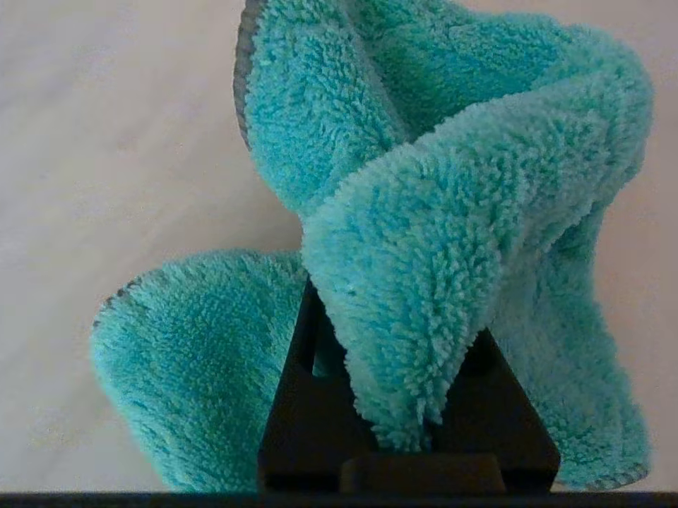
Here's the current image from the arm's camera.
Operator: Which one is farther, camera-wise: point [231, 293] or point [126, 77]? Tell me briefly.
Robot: Ranking point [231, 293] and point [126, 77] by depth, the farther comes out as point [126, 77].
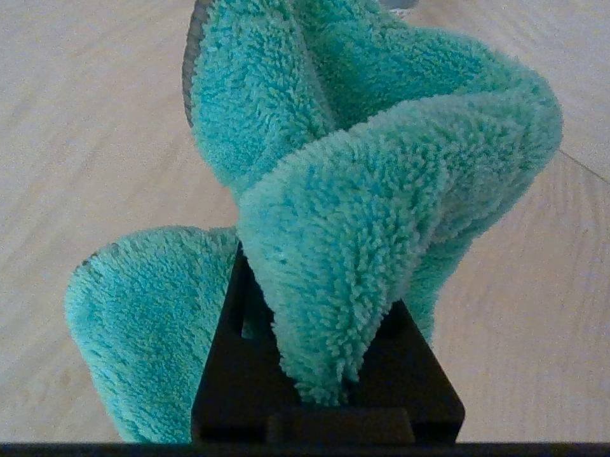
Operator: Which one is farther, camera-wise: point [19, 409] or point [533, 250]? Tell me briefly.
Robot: Ranking point [19, 409] and point [533, 250] by depth, the farther comes out as point [533, 250].
